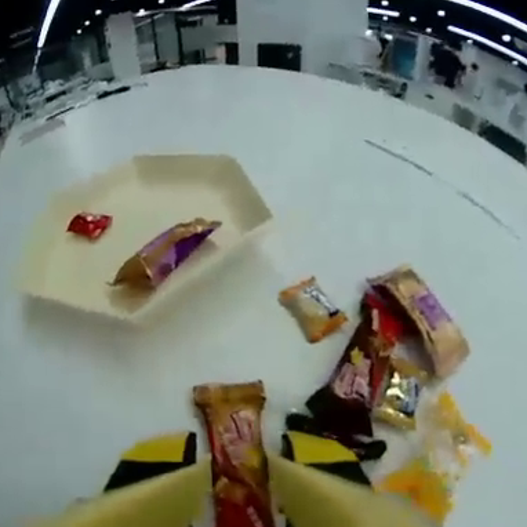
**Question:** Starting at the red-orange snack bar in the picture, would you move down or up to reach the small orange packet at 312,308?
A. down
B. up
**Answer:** B

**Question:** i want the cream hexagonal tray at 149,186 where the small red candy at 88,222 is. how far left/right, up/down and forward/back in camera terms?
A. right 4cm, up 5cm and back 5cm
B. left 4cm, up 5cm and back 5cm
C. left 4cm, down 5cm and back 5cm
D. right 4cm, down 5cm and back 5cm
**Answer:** C

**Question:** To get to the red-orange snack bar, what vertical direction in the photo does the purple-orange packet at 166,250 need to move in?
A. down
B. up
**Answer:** A

